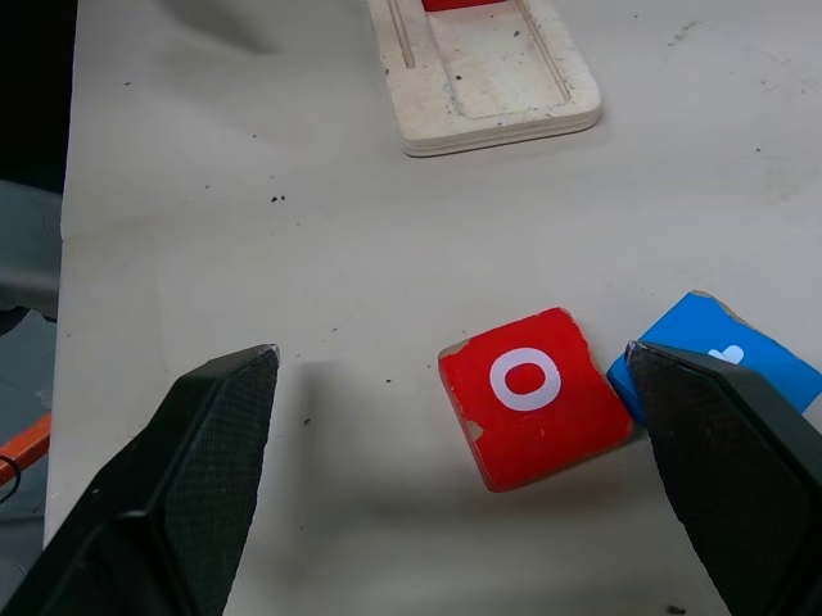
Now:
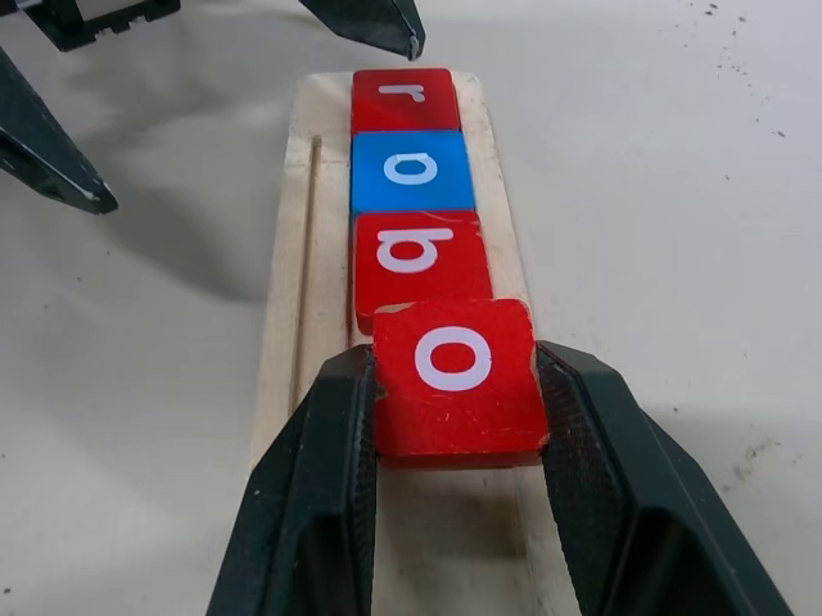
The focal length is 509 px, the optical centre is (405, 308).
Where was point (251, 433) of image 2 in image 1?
[370, 58]
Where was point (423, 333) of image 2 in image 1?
moved
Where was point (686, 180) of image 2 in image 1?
out of view
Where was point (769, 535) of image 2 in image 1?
[688, 56]
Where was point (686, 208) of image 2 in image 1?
out of view
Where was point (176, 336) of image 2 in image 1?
[306, 27]
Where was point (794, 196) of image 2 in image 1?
out of view
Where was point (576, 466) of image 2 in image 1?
on the gripper
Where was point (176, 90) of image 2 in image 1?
out of view
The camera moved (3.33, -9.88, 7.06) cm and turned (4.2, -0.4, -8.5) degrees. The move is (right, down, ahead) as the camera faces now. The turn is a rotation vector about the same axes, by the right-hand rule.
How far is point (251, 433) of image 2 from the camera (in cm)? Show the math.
In image 1: (370, 58)
Lens distortion: small
Without the rotation = (370, 58) rotated by (-4.2, 0.4, 8.5) degrees = (408, 101)
Disparity in y = 101 − 433 = -332 px
Pixels from centre = 101 − 308 = -207 px
Depth = (focal length × move down − pixels from centre × move ahead) / disparity = (509 × (-9.88) − (-207) × 7.06) / (-332) = (-5028.92 − (-1461.42)) / (-332) = -3567.5 / (-332) = 10.7 cm
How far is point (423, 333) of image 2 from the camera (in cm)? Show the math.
In image 1: it moved, so can't triangulate
Depth by eye ≈ 9.8 cm
